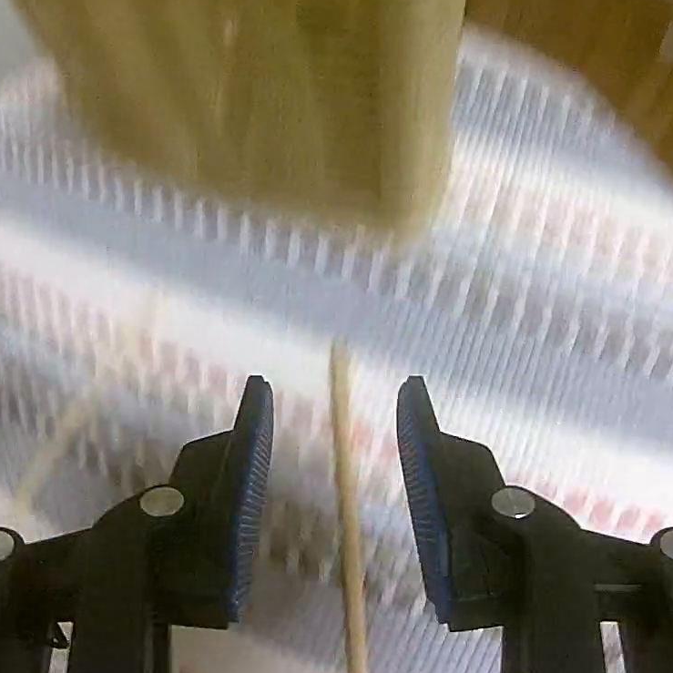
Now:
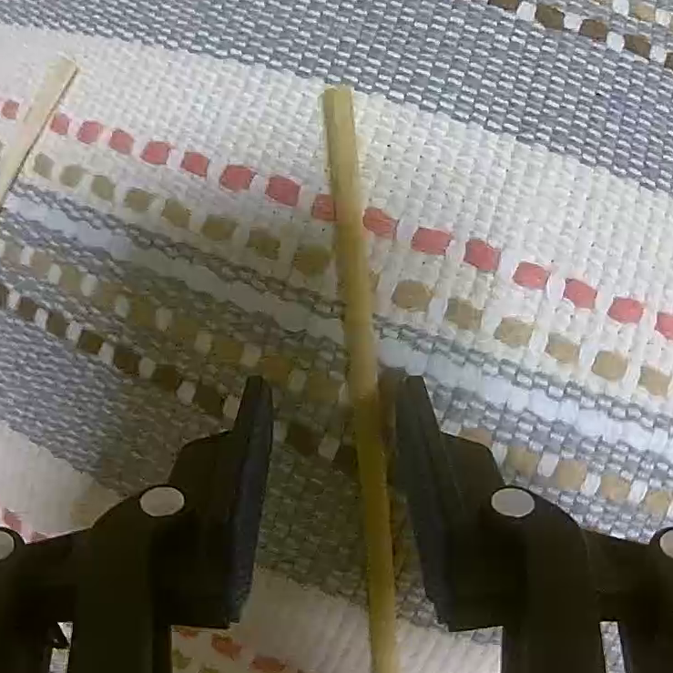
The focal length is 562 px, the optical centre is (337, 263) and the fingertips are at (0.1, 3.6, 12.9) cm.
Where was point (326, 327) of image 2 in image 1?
[325, 507]
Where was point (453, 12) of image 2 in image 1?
[416, 290]
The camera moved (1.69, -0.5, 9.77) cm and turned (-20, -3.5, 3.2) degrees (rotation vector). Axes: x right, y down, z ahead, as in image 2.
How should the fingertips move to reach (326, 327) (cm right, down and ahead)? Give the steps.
In image 1: (325, 507)
Lens distortion: too large to triangulate
Estimated depth ≈ 15.3 cm
Right of the camera = (x - centre x) * depth / focal length = (326 - 337) * 15.3 / 562 = -0.3 cm
Down from the camera = (y - centre y) * depth / focal length = (327 - 263) * 15.3 / 562 = 1.7 cm
From the fingertips = (right, down, depth) - fingertips = (-0.3, 1.7, 15.3) - (0.1, 3.6, 12.9) = (-0.4, -1.9, 2.4) cm
Would closing now pinch that exact spot? no
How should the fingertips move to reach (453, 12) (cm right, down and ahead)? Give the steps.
In image 1: (416, 290)
Lens distortion: too large to triangulate
Estimated depth ≈ 15.7 cm
Right of the camera ≈ 3.6 cm
Down from the camera ≈ -7.7 cm
From the fingertips = (right, down, depth) - fingertips = (3.6, -7.7, 15.7) - (0.1, 3.6, 12.9) = (3.5, -11.3, 2.8) cm
Would closing now pinch that exact spot? no
